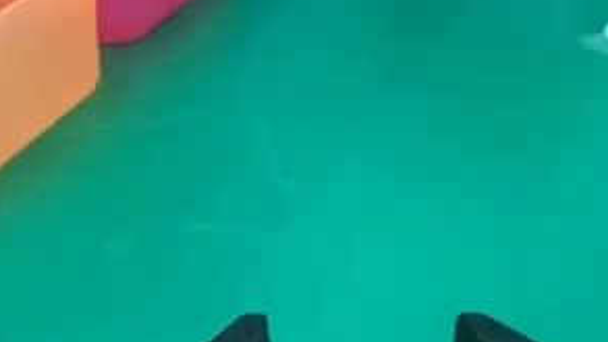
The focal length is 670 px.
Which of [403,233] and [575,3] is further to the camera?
[575,3]

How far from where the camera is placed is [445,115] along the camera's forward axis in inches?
12.87

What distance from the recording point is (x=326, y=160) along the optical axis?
30.6 centimetres

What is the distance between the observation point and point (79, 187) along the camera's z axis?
0.963ft

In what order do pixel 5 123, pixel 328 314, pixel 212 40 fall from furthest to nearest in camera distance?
pixel 212 40, pixel 5 123, pixel 328 314

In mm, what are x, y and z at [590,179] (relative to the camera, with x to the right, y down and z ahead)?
(127, 4, 298)

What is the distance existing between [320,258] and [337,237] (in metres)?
0.012

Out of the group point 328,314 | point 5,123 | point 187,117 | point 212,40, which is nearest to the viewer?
point 328,314

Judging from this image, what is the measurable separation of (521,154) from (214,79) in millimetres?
154

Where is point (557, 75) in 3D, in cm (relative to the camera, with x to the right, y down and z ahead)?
(12.9, -4.8, 34.8)

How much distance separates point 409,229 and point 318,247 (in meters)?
0.039

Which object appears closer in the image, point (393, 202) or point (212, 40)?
point (393, 202)

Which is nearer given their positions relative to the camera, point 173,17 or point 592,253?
point 592,253

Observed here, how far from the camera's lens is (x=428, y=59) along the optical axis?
1.168 ft

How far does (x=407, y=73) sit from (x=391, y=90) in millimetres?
16

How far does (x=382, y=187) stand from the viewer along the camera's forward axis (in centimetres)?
29.5

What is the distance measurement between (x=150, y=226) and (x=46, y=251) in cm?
4.2

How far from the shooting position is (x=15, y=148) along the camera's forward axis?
0.303 m

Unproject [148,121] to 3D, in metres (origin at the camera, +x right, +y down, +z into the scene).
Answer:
(-0.074, -0.023, 0.322)

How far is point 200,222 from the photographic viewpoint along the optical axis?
28.0 centimetres

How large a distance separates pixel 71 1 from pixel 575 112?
23.7cm

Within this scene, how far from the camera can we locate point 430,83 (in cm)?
34.3

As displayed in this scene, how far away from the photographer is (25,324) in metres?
0.247
